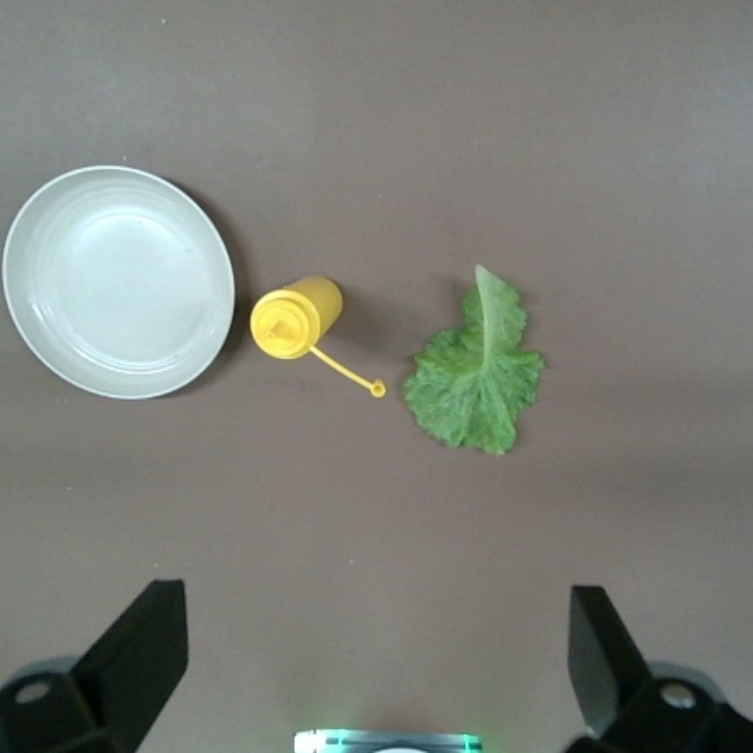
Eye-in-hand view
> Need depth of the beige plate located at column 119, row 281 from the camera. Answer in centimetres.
57.3
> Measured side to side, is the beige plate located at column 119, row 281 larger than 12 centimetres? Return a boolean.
True
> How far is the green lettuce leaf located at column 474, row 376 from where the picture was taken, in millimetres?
574
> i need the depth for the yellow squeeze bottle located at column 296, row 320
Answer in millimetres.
432
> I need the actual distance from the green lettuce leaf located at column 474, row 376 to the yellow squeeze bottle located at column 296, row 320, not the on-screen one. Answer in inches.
7.7
